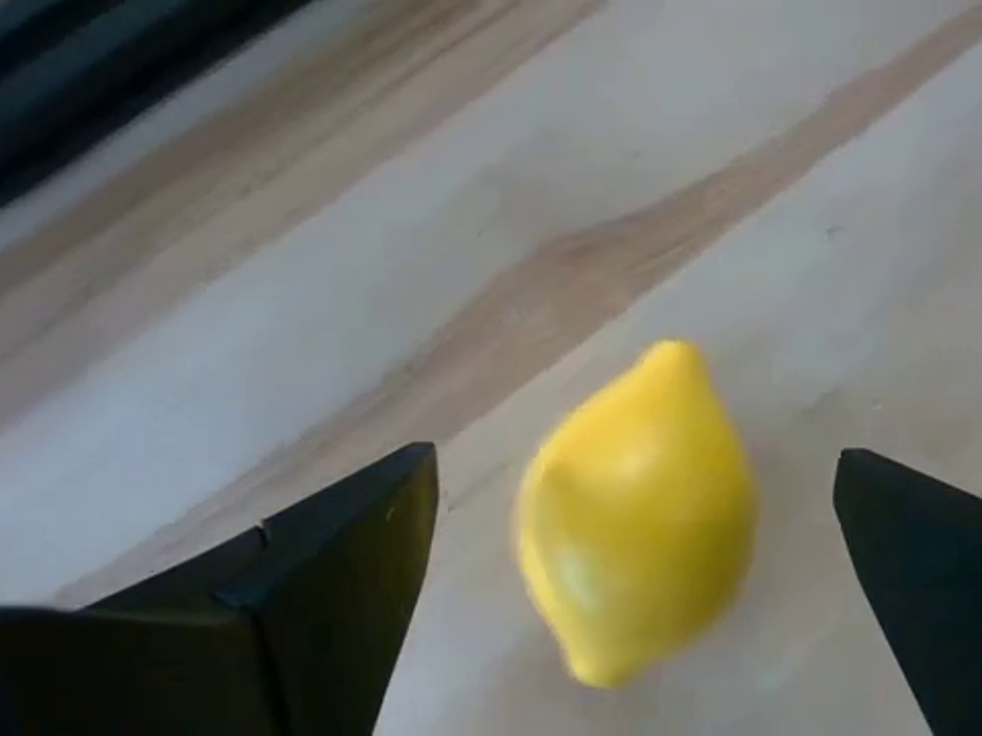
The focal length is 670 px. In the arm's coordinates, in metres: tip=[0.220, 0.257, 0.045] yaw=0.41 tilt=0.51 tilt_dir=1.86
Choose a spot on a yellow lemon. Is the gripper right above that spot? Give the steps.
Yellow lemon: pixel (635, 503)
Where the gripper would land: (641, 489)
Gap right in the image: about -0.001 m
Gap up in the image: about -0.003 m
Image right, in the arm's axes = (cos(yaw), sin(yaw)) = (cos(0.41), sin(0.41)) = (0.917, 0.399)
Image up, in the arm's axes = (-sin(yaw), cos(yaw)) = (-0.399, 0.917)
Move = gap right * image right + gap up * image up = -0.001 * (0.917, 0.399) + (-0.003) * (-0.399, 0.917) = (0.000, -0.003) m
Goal = tip + move = (0.220, 0.257) + (0.000, -0.003) = (0.220, 0.254) m
Distance to move = sqrt(0.000^2 + (-0.003)^2) = 0.003 m
Lined up (within 0.02 m)? 0.003 < 0.02, so yes
